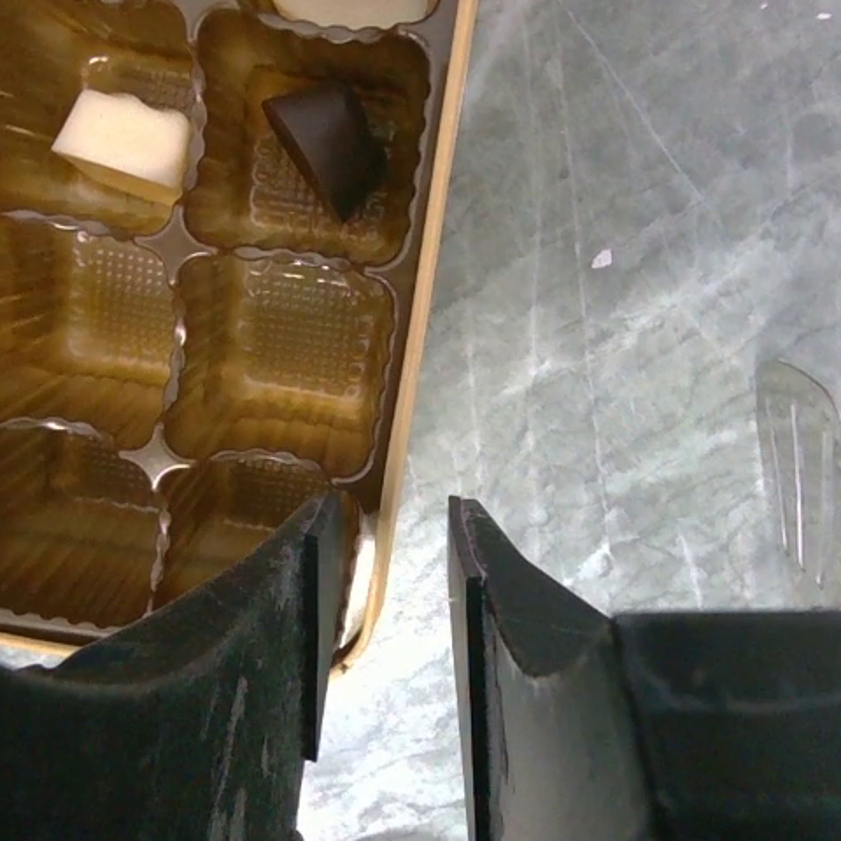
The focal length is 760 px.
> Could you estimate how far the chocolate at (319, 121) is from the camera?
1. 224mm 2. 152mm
2
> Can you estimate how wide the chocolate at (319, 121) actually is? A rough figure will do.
17mm
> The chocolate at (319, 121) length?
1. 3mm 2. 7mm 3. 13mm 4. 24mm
4
